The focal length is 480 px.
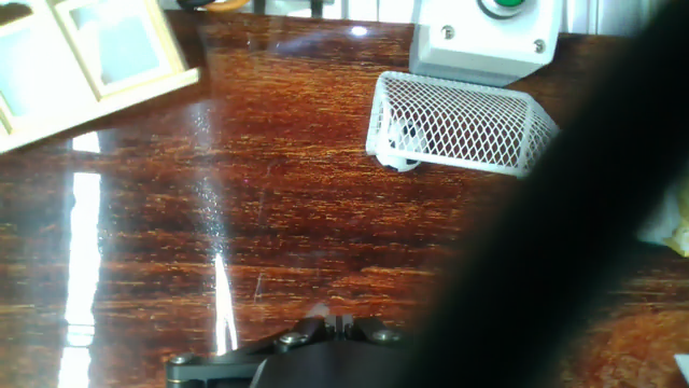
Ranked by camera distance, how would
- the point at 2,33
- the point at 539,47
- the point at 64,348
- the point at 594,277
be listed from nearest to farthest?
the point at 539,47, the point at 2,33, the point at 64,348, the point at 594,277

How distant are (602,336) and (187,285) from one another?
30.3 cm

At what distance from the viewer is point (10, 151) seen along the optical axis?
0.331 meters

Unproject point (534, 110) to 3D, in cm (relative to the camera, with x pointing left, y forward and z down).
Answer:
(-12.6, 32.9, -5.3)

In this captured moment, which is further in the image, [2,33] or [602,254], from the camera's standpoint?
[602,254]

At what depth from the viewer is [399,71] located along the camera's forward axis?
13.61 inches

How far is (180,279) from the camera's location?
341 millimetres

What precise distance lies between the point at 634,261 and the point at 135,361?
36.7 cm

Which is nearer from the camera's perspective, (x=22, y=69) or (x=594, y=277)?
(x=22, y=69)

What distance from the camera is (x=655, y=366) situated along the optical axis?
0.365 m

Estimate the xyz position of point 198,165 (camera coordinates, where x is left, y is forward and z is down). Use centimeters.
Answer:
(10.4, 33.9, -1.7)

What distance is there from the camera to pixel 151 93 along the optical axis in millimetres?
306

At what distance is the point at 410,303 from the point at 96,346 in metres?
0.222

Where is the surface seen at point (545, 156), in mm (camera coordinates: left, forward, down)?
(-143, 353, -24)

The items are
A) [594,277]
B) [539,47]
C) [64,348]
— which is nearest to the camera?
[539,47]

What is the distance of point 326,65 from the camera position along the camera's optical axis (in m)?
0.342

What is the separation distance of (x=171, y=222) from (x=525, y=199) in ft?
0.829

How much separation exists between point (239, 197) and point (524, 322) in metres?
0.225

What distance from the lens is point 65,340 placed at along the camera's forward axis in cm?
33.7

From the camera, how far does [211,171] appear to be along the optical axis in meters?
0.339

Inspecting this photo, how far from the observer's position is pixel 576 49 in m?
0.353

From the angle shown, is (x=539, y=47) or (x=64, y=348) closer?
(x=539, y=47)

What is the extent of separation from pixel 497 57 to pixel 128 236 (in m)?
0.267
